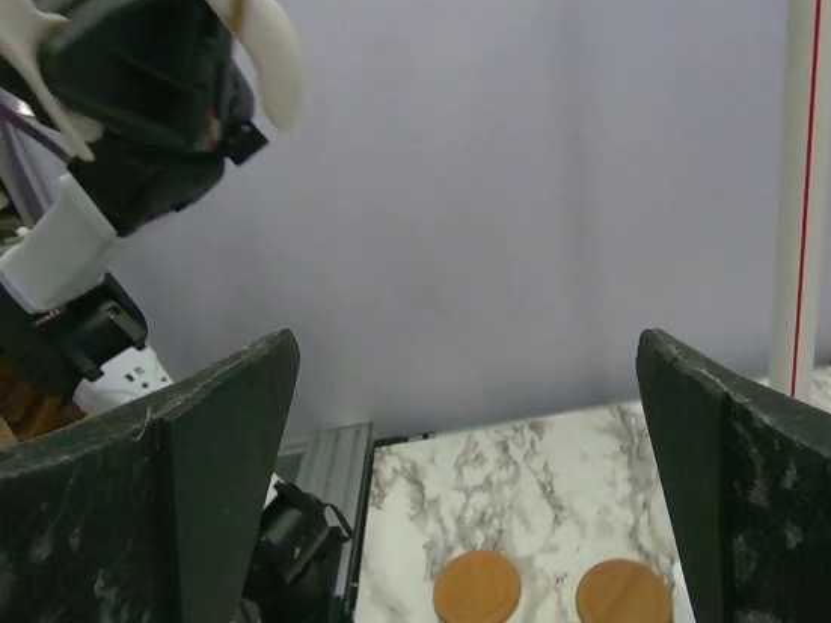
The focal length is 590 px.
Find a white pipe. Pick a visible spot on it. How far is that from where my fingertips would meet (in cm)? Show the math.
Where the fingertips would meet: at (464, 343), depth: about 14.9 cm
White pipe: at (800, 171), depth: about 31.2 cm
Forward = object depth - fingertip depth = 31.2 - 14.9 = 16.3 cm
Right of the fingertips: about 17.2 cm
Down from the fingertips: about -6.9 cm
Straight-line distance = sqrt(forward^2 + right^2 + down^2) = sqrt(16.3^2 + 17.2^2 + (-6.9)^2) = 24.7 cm
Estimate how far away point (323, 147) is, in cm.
70.2
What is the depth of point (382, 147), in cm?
70.8
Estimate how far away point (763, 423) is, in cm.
8.5
